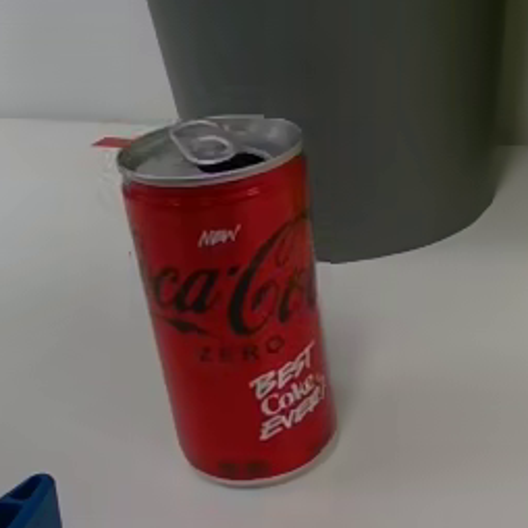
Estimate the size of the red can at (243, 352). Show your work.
Physical span ≈ 11.1 cm
Endpoints: (204, 119), (265, 482)
Apparent span = sqrt((265 - 204)^2 + (482 - 119)^2) = 368 px
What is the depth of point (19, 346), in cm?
34.4
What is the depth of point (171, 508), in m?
0.249
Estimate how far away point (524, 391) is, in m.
0.288
